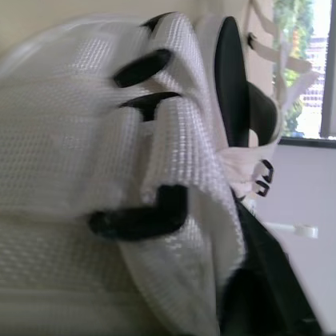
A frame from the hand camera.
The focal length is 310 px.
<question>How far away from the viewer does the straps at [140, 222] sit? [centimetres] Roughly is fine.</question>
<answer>6 centimetres</answer>
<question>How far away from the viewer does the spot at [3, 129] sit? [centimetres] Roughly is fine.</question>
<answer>7 centimetres</answer>
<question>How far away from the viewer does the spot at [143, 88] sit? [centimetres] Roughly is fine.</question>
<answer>8 centimetres</answer>
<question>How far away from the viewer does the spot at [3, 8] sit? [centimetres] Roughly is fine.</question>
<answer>9 centimetres</answer>
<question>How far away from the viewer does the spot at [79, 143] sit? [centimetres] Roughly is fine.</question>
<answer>7 centimetres</answer>
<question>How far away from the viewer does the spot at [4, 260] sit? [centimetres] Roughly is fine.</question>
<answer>6 centimetres</answer>
